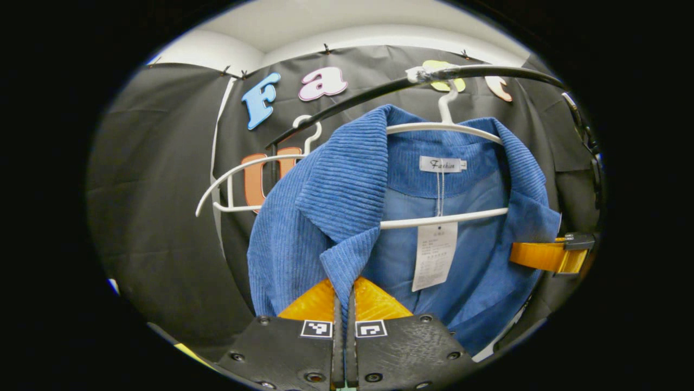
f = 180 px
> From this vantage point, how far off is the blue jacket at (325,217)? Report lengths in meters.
0.11
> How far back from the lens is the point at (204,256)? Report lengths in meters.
0.55
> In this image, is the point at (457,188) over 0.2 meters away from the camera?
nope
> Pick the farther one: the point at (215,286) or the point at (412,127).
point at (215,286)
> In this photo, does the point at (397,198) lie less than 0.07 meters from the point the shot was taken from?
nope
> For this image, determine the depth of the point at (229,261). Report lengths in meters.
0.71
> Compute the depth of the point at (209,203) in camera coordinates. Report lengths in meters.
0.61
